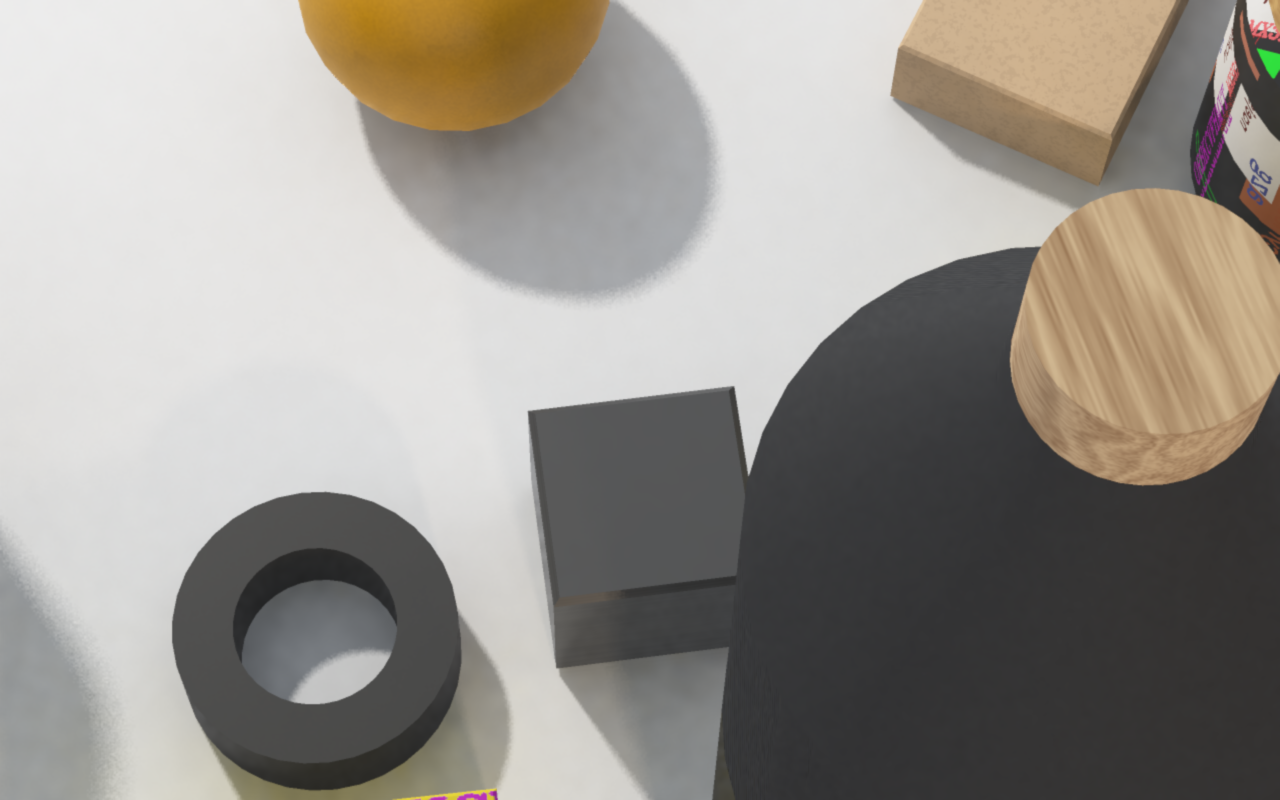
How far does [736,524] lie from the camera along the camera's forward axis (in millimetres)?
672

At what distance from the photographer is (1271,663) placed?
0.44 metres

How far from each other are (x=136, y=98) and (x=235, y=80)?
0.070 feet

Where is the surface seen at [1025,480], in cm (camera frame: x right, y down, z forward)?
(4.5, 0.9, 41.5)

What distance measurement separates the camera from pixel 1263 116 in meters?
0.68

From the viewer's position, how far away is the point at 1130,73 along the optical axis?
72.9 centimetres

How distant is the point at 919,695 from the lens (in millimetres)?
441

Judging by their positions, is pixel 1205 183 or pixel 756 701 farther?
pixel 1205 183

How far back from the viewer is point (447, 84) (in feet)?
2.32

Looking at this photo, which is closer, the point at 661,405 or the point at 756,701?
the point at 756,701

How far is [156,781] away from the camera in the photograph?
0.69m

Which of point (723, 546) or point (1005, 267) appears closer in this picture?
point (1005, 267)

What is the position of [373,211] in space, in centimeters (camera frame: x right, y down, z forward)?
(-5.6, -4.0, 74.1)

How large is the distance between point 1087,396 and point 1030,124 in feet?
1.15

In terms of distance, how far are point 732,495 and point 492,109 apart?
0.329 ft

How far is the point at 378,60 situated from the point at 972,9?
0.411 ft

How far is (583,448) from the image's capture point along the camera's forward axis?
67.8cm
